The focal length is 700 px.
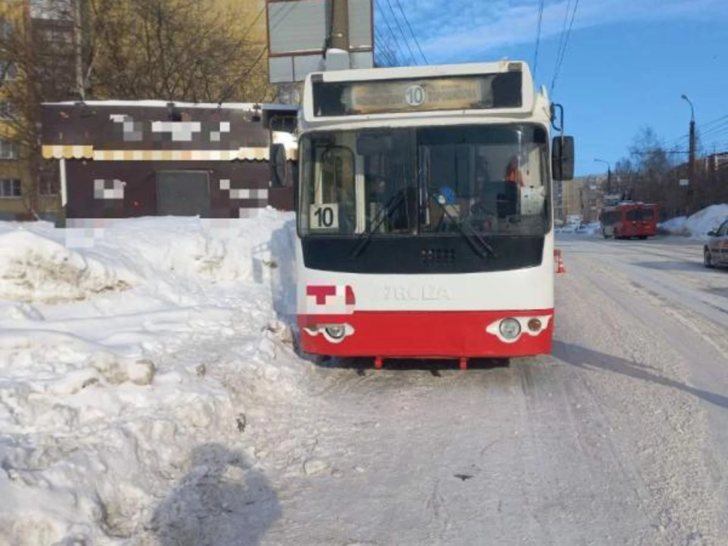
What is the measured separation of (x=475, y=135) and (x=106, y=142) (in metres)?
9.97

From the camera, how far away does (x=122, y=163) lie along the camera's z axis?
14404 millimetres

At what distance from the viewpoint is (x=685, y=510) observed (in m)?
3.88

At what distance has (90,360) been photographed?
18.4 ft

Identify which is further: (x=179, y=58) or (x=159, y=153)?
(x=179, y=58)

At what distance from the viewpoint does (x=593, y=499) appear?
4121mm

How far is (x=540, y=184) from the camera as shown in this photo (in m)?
6.59

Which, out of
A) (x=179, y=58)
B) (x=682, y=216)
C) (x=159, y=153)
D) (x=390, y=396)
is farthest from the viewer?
(x=682, y=216)

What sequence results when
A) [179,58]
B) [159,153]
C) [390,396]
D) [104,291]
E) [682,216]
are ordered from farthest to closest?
[682,216] → [179,58] → [159,153] → [104,291] → [390,396]

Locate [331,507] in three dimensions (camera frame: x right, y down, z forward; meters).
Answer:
(-0.19, 1.37, 4.12)

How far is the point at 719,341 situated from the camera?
8.93 metres

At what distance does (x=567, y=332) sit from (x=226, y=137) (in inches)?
328

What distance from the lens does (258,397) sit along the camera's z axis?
6.29 m

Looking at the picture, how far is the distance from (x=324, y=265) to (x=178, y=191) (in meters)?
8.74

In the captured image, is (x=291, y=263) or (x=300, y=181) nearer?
(x=300, y=181)

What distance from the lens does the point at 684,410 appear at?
5808 millimetres

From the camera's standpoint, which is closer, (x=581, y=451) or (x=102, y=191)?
(x=581, y=451)

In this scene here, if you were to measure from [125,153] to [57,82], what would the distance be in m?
14.1

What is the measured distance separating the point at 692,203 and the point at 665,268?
45.6 metres

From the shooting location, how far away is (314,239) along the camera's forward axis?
6.85 m

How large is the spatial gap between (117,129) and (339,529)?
12.2 m

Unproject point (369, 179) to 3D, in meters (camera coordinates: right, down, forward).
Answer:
(0.05, -0.91, 6.81)

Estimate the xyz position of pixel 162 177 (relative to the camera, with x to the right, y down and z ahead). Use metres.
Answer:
(-4.09, -1.95, 14.52)
